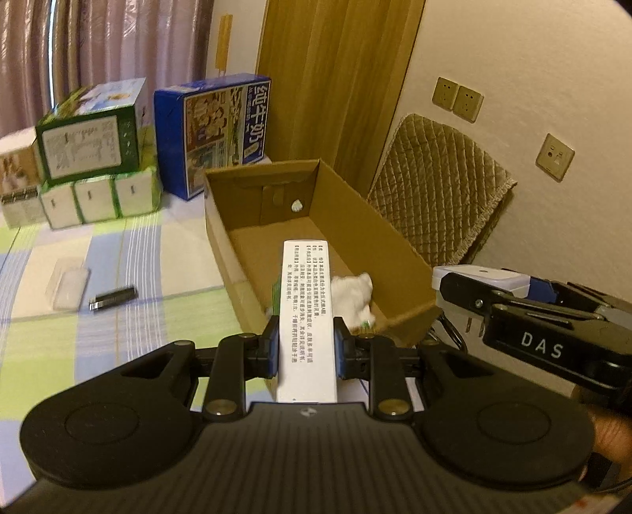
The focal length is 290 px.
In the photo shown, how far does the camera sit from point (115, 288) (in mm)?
386

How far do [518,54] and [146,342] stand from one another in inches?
38.41

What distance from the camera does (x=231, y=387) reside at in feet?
0.228

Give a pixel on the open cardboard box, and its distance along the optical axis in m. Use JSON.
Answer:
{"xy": [399, 253], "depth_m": 0.386}

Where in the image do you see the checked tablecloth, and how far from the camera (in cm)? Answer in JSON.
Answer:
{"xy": [79, 316], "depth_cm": 33.2}

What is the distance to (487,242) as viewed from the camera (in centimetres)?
71.9

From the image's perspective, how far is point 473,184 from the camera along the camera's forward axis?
2.165 ft

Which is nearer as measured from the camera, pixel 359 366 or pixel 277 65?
pixel 359 366

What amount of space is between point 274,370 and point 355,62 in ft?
2.863

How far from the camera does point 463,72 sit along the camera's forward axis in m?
0.640

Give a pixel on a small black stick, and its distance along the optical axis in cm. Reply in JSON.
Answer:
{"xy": [112, 298], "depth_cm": 36.1}

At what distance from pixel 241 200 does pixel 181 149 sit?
163 millimetres

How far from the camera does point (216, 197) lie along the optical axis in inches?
18.29

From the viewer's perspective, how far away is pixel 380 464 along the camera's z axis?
43 millimetres

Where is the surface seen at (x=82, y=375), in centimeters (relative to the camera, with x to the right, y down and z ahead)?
(-29.1, 16.1, 27.1)

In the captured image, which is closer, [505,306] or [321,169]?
[505,306]

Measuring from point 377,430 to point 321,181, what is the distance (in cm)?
50.3

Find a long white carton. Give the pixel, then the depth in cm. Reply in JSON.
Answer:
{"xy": [306, 312], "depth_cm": 14.0}

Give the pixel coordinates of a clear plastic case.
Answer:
[66, 283]

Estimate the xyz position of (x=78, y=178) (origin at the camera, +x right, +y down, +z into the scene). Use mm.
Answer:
(-421, -133, 406)

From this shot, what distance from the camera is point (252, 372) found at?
0.101 metres

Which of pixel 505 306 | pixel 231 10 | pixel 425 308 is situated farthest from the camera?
pixel 231 10
